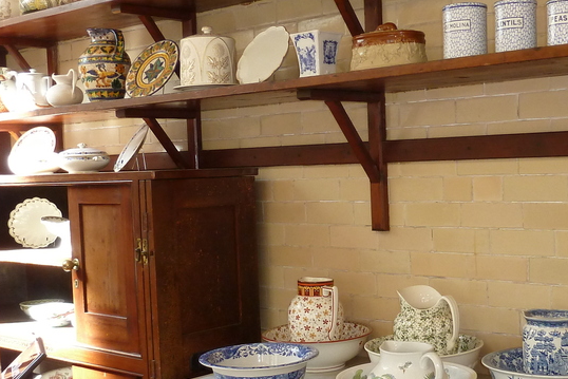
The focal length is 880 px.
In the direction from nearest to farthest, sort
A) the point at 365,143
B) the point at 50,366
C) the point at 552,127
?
the point at 552,127, the point at 365,143, the point at 50,366

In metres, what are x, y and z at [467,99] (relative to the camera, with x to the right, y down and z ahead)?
(0.52, -0.25, 2.45)

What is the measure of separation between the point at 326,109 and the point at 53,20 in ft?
3.66

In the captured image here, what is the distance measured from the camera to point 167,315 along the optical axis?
8.96ft

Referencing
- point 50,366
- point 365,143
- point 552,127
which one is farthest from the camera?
point 50,366

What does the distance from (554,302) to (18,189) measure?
2224 millimetres

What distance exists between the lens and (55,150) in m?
3.68

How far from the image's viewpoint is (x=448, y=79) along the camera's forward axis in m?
2.29

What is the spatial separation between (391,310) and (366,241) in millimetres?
231

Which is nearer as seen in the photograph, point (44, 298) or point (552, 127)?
point (552, 127)

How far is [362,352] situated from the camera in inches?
104

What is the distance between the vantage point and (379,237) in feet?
8.79

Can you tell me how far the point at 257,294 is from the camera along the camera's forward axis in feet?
9.89

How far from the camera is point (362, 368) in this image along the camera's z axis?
6.69 ft

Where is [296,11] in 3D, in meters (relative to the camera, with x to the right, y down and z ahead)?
(0.04, -0.57, 2.87)

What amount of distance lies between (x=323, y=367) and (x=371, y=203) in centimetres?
53

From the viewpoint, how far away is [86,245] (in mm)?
2950

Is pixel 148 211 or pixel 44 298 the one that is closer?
pixel 148 211

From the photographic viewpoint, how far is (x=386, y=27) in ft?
7.38

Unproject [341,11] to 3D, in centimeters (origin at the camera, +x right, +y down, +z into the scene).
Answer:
(17, -50, 252)

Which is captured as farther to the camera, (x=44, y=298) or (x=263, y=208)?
(x=44, y=298)

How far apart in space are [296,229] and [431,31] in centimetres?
82

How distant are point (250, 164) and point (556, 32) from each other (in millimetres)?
1384
